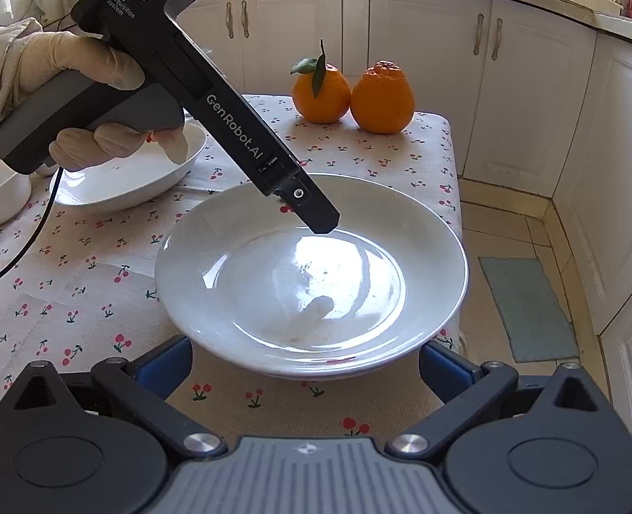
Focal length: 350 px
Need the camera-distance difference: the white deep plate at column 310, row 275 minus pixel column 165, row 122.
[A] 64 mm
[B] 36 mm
A
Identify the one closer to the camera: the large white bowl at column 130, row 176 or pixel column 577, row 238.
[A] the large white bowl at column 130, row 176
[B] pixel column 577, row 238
A
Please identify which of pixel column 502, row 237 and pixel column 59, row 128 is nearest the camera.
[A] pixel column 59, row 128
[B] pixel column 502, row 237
A
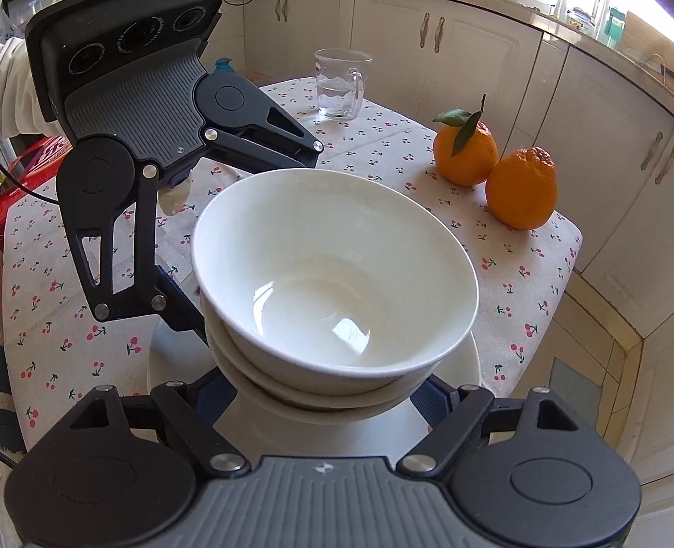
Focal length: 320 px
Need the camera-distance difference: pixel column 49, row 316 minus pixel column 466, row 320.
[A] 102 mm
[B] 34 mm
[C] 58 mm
A
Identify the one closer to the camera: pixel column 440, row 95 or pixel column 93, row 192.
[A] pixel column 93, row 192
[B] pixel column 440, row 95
A
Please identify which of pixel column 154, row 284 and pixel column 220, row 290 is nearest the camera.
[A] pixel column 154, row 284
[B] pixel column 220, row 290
B
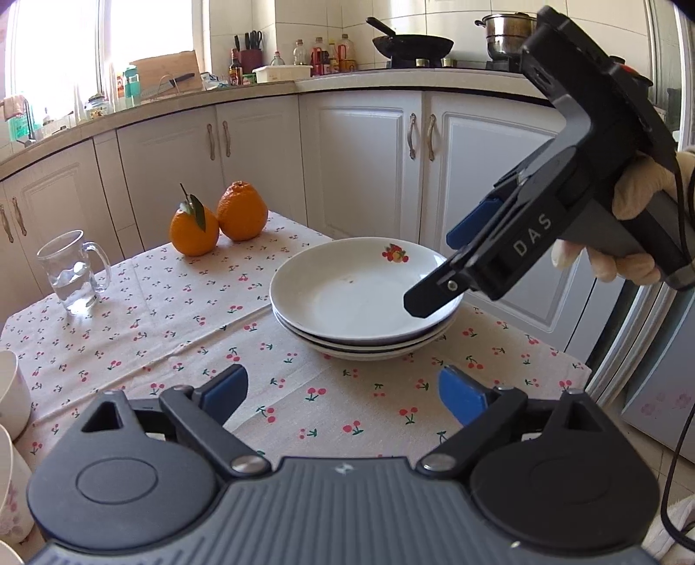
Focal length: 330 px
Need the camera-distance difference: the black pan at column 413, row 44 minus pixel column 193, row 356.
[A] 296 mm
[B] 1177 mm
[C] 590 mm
C
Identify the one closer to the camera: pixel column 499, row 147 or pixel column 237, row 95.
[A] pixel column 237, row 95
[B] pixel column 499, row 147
B
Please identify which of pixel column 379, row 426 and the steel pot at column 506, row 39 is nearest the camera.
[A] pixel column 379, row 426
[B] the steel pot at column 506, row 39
A
